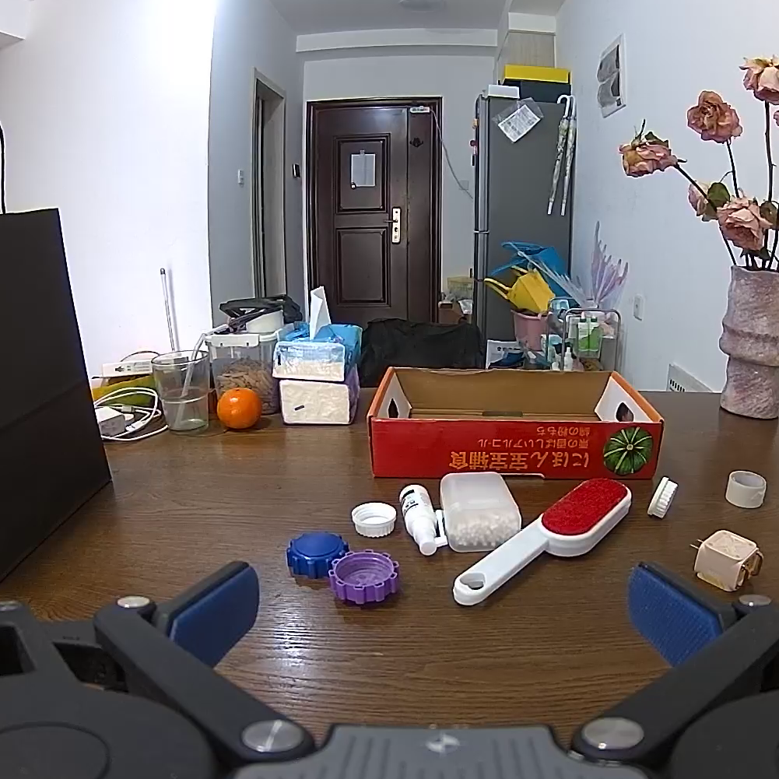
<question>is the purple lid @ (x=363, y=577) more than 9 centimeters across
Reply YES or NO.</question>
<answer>NO</answer>
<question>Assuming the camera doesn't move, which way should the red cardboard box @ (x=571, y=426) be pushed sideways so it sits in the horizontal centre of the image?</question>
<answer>left</answer>
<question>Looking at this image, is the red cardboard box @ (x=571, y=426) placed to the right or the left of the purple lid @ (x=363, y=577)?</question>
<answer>right</answer>
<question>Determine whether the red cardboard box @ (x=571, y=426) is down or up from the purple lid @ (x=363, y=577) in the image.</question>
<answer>up</answer>
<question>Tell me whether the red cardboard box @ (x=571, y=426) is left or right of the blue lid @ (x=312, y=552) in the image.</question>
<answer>right</answer>
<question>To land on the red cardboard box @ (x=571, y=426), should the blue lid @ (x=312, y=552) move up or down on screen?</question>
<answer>up</answer>
